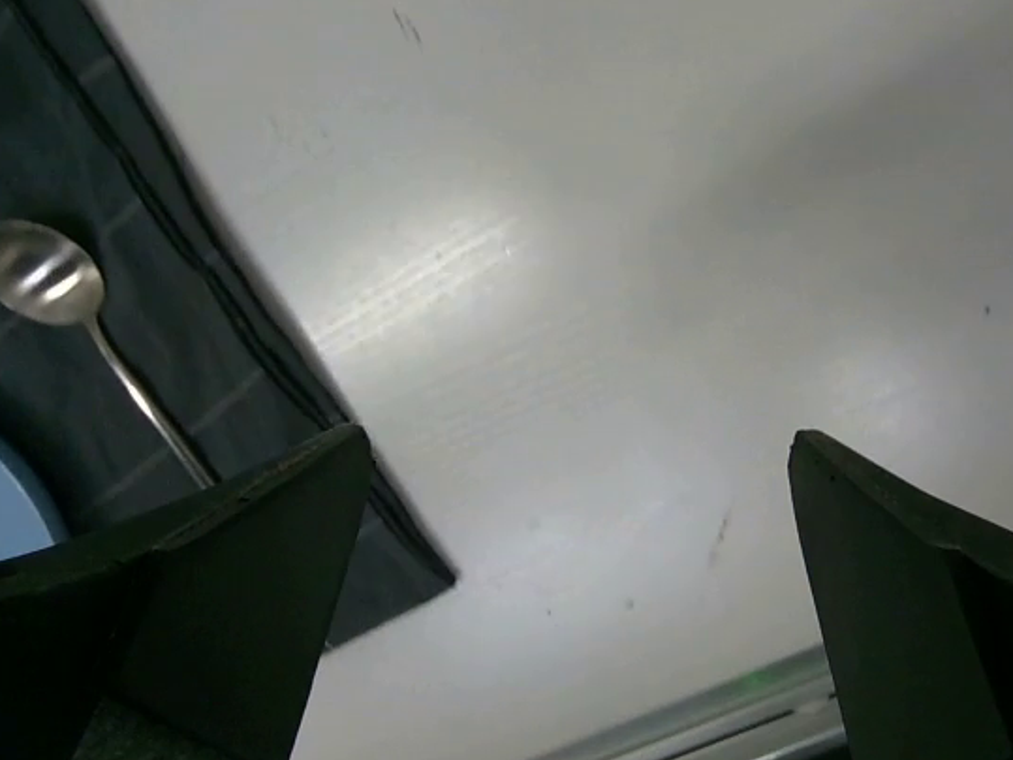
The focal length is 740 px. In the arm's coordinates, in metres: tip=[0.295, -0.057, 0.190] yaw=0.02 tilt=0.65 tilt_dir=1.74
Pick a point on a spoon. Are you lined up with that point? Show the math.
Spoon: pixel (38, 271)
Going straight down, the gripper lands at: (639, 300)
Offset right in the picture ≈ -0.261 m
Offset up in the picture ≈ 0.011 m
Picture right, in the arm's axes = (cos(yaw), sin(yaw)) = (cos(0.02), sin(0.02)) = (1.000, 0.020)
Picture up, in the arm's axes = (-sin(yaw), cos(yaw)) = (-0.020, 1.000)
Move = offset right * picture right + offset up * picture up = -0.261 * (1.000, 0.020) + 0.011 * (-0.020, 1.000) = (-0.261, 0.006) m
Goal = tip + move = (0.295, -0.057) + (-0.261, 0.006) = (0.034, -0.051) m
Distance to move = sqrt((-0.261)^2 + 0.006^2) = 0.261 m
Lined up (within 0.02 m)? 0.261 >= 0.02, so no
